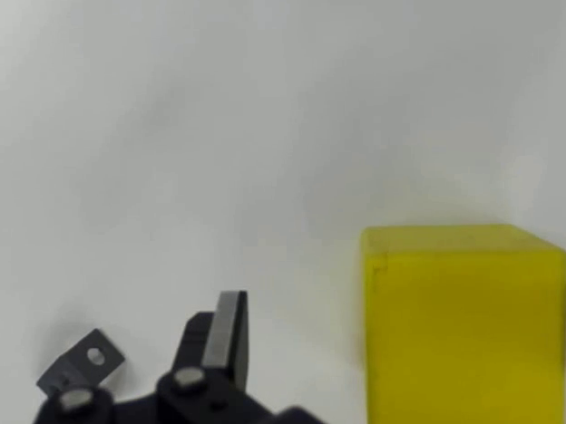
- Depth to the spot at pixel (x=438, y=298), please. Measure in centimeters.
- 15.3cm
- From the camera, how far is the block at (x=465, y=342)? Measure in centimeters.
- 15.4cm
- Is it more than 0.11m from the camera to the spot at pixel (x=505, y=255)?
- yes
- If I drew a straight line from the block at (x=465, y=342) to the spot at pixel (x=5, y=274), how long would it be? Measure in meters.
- 0.156m
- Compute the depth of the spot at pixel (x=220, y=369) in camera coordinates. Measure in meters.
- 0.120m
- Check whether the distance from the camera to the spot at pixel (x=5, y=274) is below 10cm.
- no
